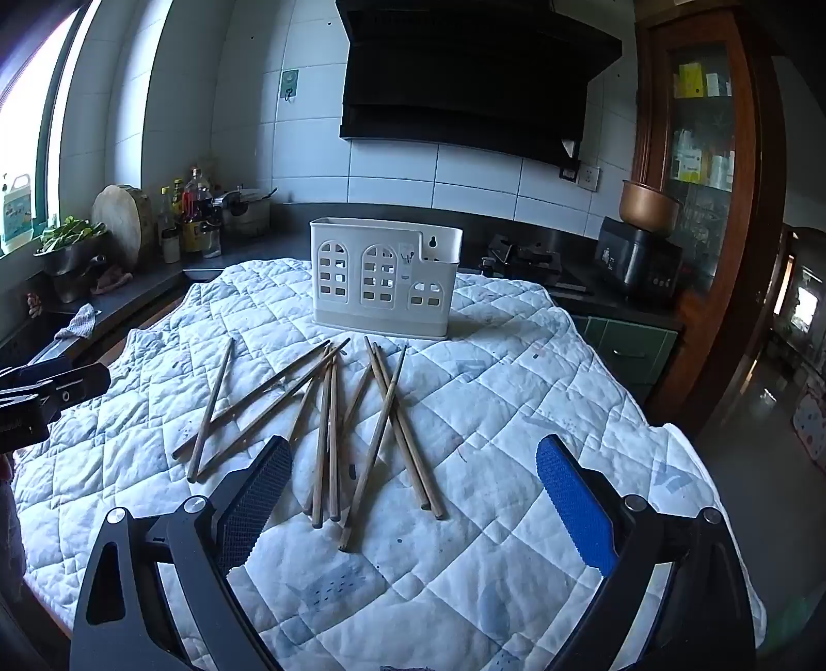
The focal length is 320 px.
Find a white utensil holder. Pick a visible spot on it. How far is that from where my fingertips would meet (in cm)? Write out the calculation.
Where the fingertips would meet: at (413, 439), depth ≈ 12.9 cm
White utensil holder: at (385, 278), depth ≈ 38.7 cm
Ahead = object depth − fingertip depth = 38.7 − 12.9 = 25.8 cm
Right of the fingertips ≈ -3.3 cm
Down from the fingertips ≈ -12.7 cm
Total distance = √(ahead² + right² + down²) = √(25.8² + (-3.3)² + (-12.7)²) = 28.9 cm
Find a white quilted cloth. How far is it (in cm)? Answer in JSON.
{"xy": [486, 588], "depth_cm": 15.5}
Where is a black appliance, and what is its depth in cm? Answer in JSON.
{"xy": [635, 259], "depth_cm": 75.8}
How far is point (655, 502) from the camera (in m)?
0.195
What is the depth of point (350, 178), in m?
1.072
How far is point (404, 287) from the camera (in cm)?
39.2
